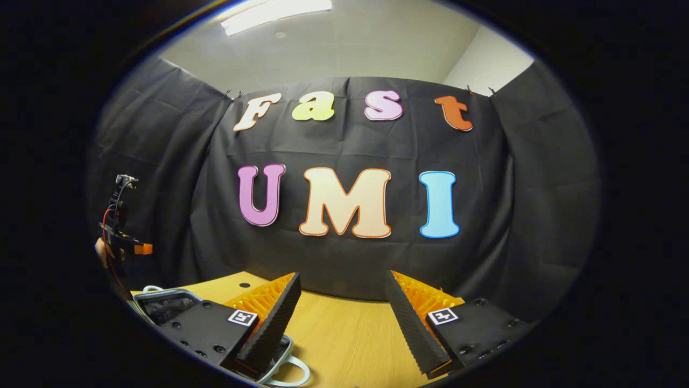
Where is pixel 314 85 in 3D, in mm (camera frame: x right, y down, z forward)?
(-197, -821, 884)

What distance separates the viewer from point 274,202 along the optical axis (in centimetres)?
72.4

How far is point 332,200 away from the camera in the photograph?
2.324 ft

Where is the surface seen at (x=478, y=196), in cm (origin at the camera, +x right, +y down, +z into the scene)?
(60.0, -0.6, 60.8)

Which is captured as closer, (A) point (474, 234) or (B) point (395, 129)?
(A) point (474, 234)

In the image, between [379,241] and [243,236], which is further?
[243,236]

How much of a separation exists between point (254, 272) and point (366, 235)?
642 millimetres

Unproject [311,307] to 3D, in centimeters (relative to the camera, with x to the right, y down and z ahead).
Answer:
(-13.8, 51.5, 57.3)

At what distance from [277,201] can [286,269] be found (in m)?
0.36

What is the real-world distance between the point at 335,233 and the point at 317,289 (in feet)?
1.06

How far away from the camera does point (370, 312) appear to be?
568 millimetres

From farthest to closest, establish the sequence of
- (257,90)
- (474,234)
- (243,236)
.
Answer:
(257,90) → (243,236) → (474,234)

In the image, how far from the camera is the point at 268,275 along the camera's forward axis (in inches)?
28.90

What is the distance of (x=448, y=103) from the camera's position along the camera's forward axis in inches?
28.25

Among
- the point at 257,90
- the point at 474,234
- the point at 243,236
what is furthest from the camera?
the point at 257,90

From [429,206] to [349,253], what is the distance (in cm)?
39.3

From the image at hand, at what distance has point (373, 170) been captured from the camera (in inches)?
28.26

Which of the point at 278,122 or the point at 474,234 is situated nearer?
the point at 474,234

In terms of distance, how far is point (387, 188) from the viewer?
2.288ft

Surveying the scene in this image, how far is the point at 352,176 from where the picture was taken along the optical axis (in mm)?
721

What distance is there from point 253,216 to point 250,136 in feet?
1.74

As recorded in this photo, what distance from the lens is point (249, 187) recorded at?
2.509 feet

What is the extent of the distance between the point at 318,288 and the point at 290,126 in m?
0.92
